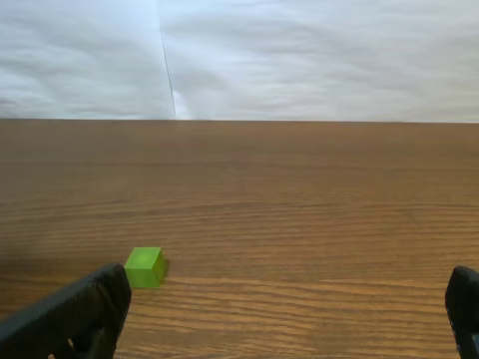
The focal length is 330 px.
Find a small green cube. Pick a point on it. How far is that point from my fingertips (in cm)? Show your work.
Where the fingertips would meet: pixel (286, 283), depth ≈ 9.9 cm
Small green cube: pixel (144, 265), depth ≈ 28.8 cm
Ahead = object depth − fingertip depth = 28.8 − 9.9 = 18.9 cm
Right of the fingertips ≈ -12.6 cm
Down from the fingertips ≈ 4.3 cm
Straight-line distance = √(ahead² + right² + down²) = √(18.9² + (-12.6)² + 4.3²) = 23.1 cm
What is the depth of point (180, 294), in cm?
29.5
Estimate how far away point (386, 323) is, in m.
0.271
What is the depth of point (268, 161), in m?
0.504
